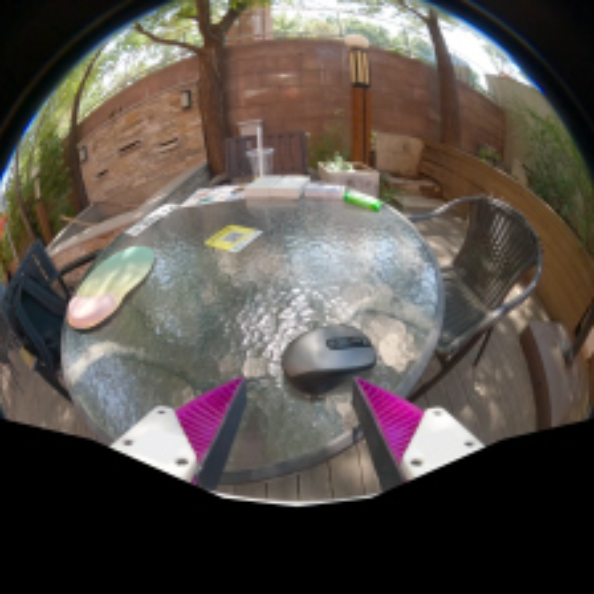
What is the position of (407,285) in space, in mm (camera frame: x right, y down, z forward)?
(160, -16, 313)

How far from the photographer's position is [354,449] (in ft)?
2.521

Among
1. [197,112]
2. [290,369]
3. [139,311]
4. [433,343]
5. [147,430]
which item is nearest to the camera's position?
[147,430]

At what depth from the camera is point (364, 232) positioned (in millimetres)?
424

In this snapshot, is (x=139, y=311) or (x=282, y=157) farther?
(x=282, y=157)

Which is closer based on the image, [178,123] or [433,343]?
[433,343]

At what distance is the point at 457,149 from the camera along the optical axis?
1.966m

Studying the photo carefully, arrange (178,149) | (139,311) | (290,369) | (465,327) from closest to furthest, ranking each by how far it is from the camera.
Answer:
(290,369)
(139,311)
(465,327)
(178,149)

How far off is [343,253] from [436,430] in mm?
327

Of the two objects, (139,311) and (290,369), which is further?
(139,311)

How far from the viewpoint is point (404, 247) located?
0.383m

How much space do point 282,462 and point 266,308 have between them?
18.4 centimetres

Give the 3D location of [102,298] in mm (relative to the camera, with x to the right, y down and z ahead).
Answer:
(-330, 4, 285)

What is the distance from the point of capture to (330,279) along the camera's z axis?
1.071 ft

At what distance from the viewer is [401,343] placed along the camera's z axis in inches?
9.56

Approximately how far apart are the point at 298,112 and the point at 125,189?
2.956 metres

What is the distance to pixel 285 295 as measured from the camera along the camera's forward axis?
307 millimetres

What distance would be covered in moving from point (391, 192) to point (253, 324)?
108.24 inches

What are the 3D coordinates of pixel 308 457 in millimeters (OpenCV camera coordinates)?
(10, 137, 163)

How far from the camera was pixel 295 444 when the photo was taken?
172 mm

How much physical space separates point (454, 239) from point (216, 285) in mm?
2304

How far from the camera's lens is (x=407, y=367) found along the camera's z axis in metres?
0.221

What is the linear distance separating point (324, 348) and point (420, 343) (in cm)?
12.1
